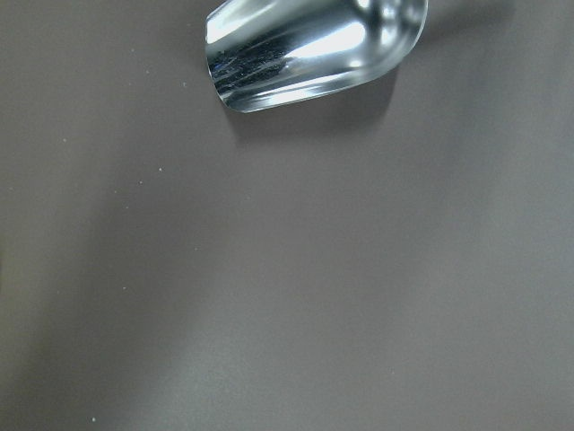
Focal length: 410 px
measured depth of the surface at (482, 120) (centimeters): 29.3
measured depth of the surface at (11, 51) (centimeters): 29.0
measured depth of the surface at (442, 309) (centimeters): 29.1
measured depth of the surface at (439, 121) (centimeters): 29.3
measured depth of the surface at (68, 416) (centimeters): 28.5
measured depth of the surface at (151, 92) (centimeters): 29.1
